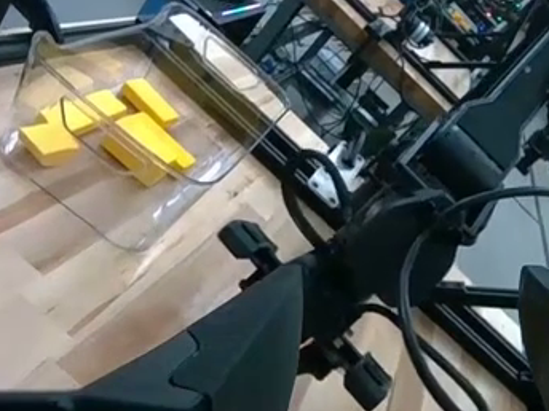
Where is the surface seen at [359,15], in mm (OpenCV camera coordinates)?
(280, -626, 1667)

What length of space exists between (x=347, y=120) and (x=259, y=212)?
2250 mm

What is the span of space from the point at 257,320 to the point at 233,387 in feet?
0.046

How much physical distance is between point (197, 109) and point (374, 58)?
1069mm

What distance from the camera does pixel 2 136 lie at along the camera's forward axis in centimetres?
46.8

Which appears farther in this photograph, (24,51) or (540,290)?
(24,51)

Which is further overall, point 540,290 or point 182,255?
point 182,255

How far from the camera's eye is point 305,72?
2703 mm

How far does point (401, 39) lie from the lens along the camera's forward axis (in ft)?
5.353

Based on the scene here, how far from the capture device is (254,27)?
2.098 metres

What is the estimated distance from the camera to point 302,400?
467 millimetres

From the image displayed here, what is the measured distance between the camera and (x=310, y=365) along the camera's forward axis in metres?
0.399

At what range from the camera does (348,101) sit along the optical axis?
2.848 metres

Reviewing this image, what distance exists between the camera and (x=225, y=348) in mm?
72

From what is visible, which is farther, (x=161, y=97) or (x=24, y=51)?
(x=161, y=97)

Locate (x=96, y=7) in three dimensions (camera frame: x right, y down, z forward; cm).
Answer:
(-76.4, -87.3, 242.7)

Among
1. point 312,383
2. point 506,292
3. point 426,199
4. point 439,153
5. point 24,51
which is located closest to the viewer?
point 426,199

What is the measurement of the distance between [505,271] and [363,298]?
311.7 centimetres

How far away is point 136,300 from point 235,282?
106 mm

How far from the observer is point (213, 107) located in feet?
2.258

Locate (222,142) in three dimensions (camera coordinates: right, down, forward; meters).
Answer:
(-0.061, -0.079, 0.665)

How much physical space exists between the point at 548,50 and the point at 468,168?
5.14 inches

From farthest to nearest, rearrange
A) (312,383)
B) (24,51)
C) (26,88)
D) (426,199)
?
(24,51) > (312,383) > (26,88) > (426,199)
